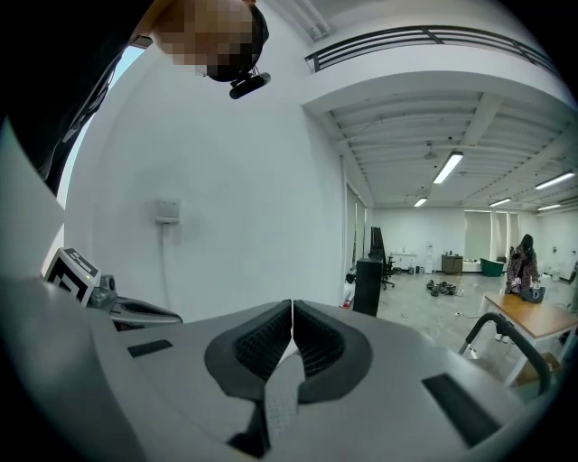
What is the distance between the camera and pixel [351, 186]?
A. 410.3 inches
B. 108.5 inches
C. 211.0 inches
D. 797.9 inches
B
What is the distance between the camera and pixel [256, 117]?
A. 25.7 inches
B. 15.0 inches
A
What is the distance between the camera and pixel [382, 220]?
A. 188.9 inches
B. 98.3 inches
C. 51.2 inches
A
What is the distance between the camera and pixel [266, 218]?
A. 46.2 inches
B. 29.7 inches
B
